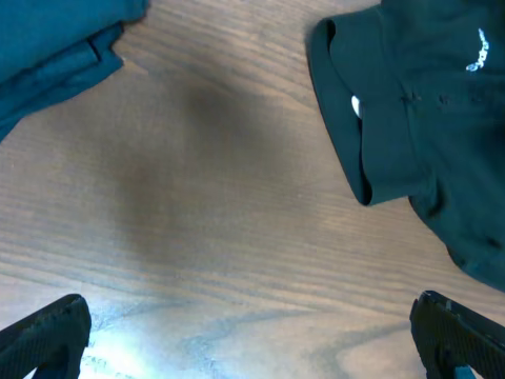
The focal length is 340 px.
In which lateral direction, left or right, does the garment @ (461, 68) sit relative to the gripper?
Right.
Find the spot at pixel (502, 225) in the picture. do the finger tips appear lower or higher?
Lower.
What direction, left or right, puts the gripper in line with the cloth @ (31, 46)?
Left.
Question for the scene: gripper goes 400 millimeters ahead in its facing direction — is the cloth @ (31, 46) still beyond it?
No.
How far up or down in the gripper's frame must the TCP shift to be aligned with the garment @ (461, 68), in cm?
2.8 centimeters up.
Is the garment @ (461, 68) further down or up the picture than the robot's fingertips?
Up.
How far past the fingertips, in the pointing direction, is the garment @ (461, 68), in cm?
31.7 centimeters.
